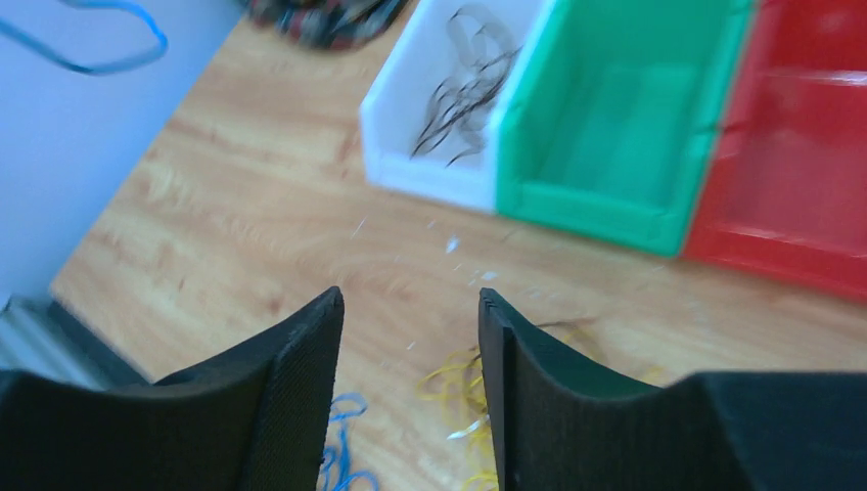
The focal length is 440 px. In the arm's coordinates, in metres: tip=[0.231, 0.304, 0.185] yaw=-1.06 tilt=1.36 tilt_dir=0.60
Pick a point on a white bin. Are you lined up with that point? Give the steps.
White bin: pixel (459, 184)
Going straight down, the gripper lands at: (515, 385)
Offset right in the picture ≈ -0.022 m
Offset up in the picture ≈ 0.139 m
Picture right, in the arm's axes = (cos(yaw), sin(yaw)) = (cos(-1.06), sin(-1.06)) = (0.489, -0.872)
Picture up, in the arm's axes = (-sin(yaw), cos(yaw)) = (0.872, 0.489)
Move = offset right × picture right + offset up × picture up = -0.022 × (0.489, -0.872) + 0.139 × (0.872, 0.489) = (0.110, 0.087) m
Target = tip + move = (0.231, 0.304) + (0.110, 0.087) = (0.341, 0.391) m
Distance to move = √(0.110² + 0.087²) = 0.140 m
Lined up (within 0.02 m)? 0.140 ≥ 0.02, so no
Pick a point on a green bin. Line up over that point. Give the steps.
Green bin: pixel (609, 128)
Going straight down, the gripper lands at: (515, 385)
Offset right in the picture ≈ 0.092 m
Offset up in the picture ≈ 0.189 m
Picture right, in the arm's axes = (cos(yaw), sin(yaw)) = (cos(-1.06), sin(-1.06)) = (0.489, -0.872)
Picture up, in the arm's axes = (-sin(yaw), cos(yaw)) = (0.872, 0.489)
Move = offset right × picture right + offset up × picture up = 0.092 × (0.489, -0.872) + 0.189 × (0.872, 0.489) = (0.210, 0.012) m
Target = tip + move = (0.231, 0.304) + (0.210, 0.012) = (0.441, 0.316) m
Distance to move = √(0.210² + 0.012²) = 0.210 m
Already lined up (within 0.02 m)? 0.210 ≥ 0.02, so no
